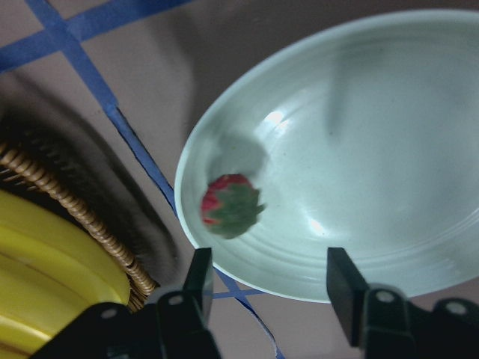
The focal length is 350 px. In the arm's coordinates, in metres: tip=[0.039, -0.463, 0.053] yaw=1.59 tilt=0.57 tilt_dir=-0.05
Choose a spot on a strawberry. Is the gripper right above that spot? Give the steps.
Strawberry: pixel (230, 209)
Where the gripper would land: (270, 187)
Error right in the picture: about -0.021 m
Error up in the picture: about -0.003 m
Picture right, in the arm's axes = (cos(yaw), sin(yaw)) = (cos(1.59), sin(1.59)) = (-0.019, 1.000)
Picture up, in the arm's axes = (-sin(yaw), cos(yaw)) = (-1.000, -0.019)
Move = error right * picture right + error up * picture up = -0.021 * (-0.019, 1.000) + (-0.003) * (-1.000, -0.019) = (0.003, -0.021) m
Goal = tip + move = (0.039, -0.463) + (0.003, -0.021) = (0.042, -0.484) m
Distance to move = sqrt(0.003^2 + (-0.021)^2) = 0.021 m
Lined up (within 0.02 m)? 0.021 >= 0.02, so no
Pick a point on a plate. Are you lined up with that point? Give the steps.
Plate: pixel (352, 127)
Where the gripper would land: (270, 187)
Error right in the picture: about 0.037 m
Error up in the picture: about 0.041 m
Picture right, in the arm's axes = (cos(yaw), sin(yaw)) = (cos(1.59), sin(1.59)) = (-0.019, 1.000)
Picture up, in the arm's axes = (-sin(yaw), cos(yaw)) = (-1.000, -0.019)
Move = error right * picture right + error up * picture up = 0.037 * (-0.019, 1.000) + 0.041 * (-1.000, -0.019) = (-0.042, 0.036) m
Goal = tip + move = (0.039, -0.463) + (-0.042, 0.036) = (-0.003, -0.427) m
Distance to move = sqrt((-0.042)^2 + 0.036^2) = 0.055 m
Lined up (within 0.02 m)? 0.055 >= 0.02, so no
